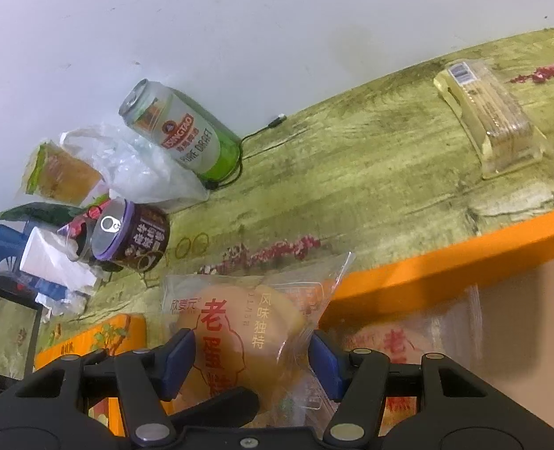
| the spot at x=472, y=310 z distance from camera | 7 inches |
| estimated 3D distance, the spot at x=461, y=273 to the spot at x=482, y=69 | 7 inches |
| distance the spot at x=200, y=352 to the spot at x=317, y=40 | 13 inches |
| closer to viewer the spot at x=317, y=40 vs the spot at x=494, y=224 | the spot at x=494, y=224 |
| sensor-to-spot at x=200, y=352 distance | 5 inches |
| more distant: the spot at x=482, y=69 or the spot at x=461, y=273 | the spot at x=482, y=69 |
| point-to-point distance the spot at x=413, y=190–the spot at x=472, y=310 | 5 inches |
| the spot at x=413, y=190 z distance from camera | 11 inches |
